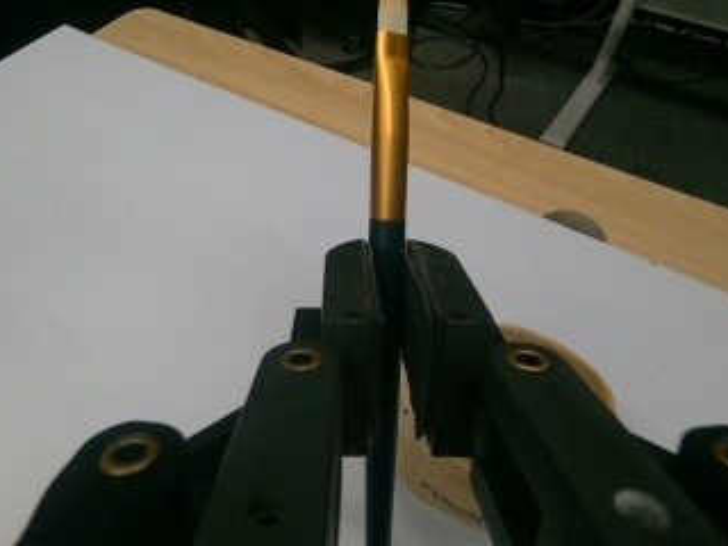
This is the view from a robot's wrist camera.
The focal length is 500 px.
**Could you estimate how far the brush @ (390, 126) is from the camera, in meters? Return JSON.**
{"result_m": 0.082}

**At what distance from the camera does the surface at (574, 92) appear, in meters? Return JSON.**
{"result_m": 1.586}

**Work out how far the surface at (433, 60) is from the camera's viewpoint. Use meters. Return JSON.**
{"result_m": 1.705}

**depth from camera for the surface at (720, 103)
Use meters. Return JSON.**
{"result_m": 1.564}

**Checking: how far is the surface at (205, 228) from my camera right now, in meters? Return JSON.**
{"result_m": 0.351}

**Estimate how far from the lens the surface at (217, 394) is. Use meters. Return JSON.**
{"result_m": 0.280}

**The surface at (629, 340) is how far from the camera, in meters? Return JSON.**
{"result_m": 0.296}

